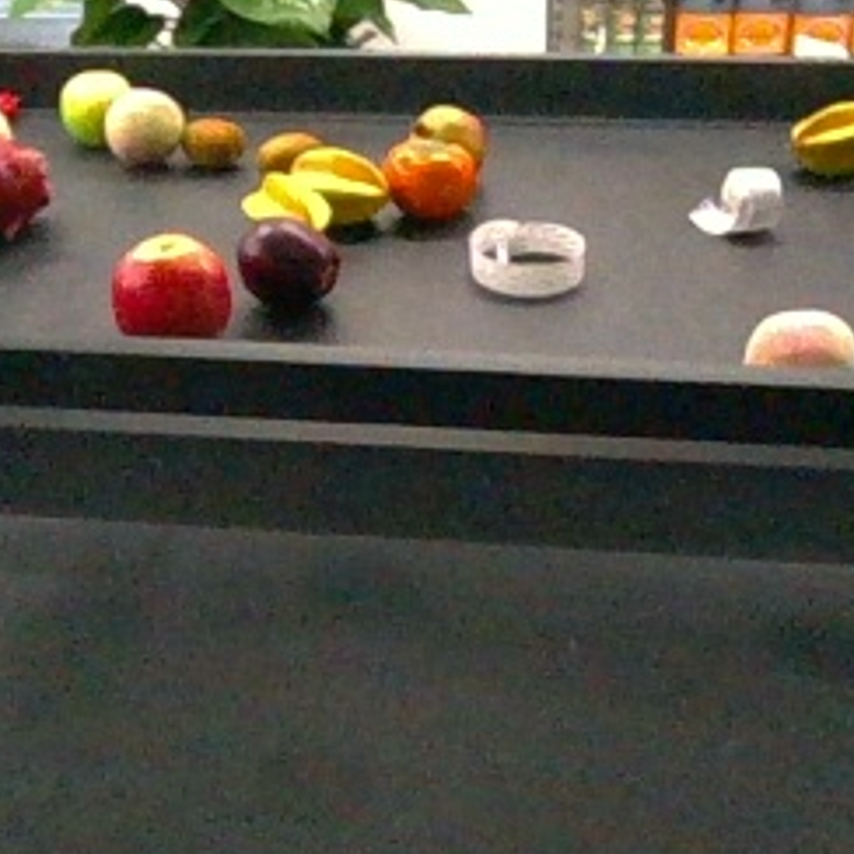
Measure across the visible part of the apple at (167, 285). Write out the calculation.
Actual size ≈ 8.8 cm
Edges: (113, 285), (229, 285)
Size in the image = 229 - 113 = 116 px
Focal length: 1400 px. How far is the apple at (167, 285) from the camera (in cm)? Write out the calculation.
Depth = focal length * actual size / size in the image = 1400 * 8.8 / 116 = 106.2 cm
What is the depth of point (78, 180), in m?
1.402
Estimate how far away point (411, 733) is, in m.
0.736
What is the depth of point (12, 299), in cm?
117.8
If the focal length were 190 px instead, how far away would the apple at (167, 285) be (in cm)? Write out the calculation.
Depth = focal length * actual size / size in the image = 190 * 8.8 / 116 = 14.4 cm
